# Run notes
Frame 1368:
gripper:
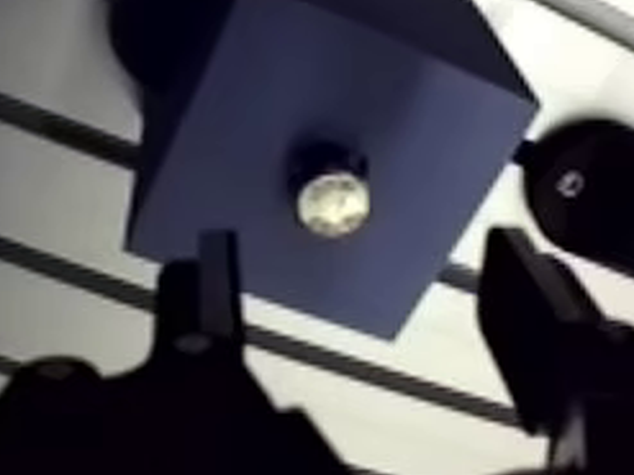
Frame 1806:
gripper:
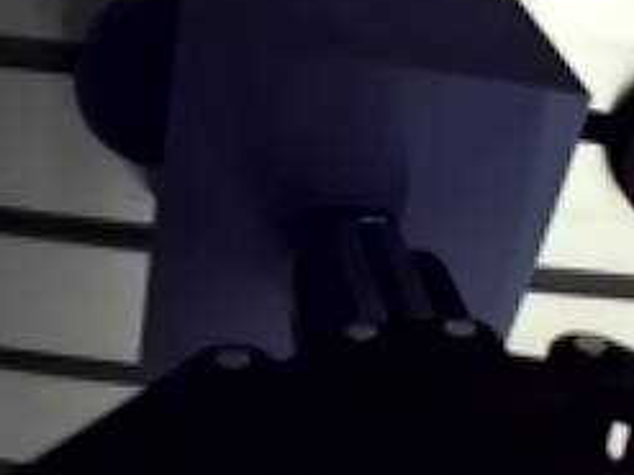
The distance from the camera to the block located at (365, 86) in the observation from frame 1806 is 7 in.
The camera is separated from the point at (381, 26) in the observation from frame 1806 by 7 in.
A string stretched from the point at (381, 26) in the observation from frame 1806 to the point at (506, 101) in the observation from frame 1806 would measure 1 in.
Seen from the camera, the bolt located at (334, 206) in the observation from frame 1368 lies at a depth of 9 in.
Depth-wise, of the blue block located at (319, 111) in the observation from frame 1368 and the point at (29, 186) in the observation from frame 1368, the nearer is the blue block located at (319, 111) in the observation from frame 1368.
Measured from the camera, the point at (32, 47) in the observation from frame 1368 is 11 in away.
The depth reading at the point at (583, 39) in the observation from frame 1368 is 11 in.
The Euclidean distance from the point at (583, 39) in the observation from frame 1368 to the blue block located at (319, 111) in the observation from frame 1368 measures 4 in.
